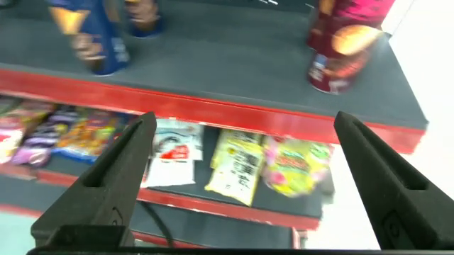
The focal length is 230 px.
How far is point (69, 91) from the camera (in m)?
0.36
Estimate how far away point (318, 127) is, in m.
0.32
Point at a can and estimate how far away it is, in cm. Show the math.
Location: (352, 32)
Edges: (324, 31), (369, 50)
Span in pixels = sqrt((369 - 324)^2 + (50 - 31)^2) = 49 px
Physical span: about 6.1 cm
Distance = focal length * physical span / span in pixels = 230 * 6.1 / 49 = 28.6 cm
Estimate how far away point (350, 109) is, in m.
0.32
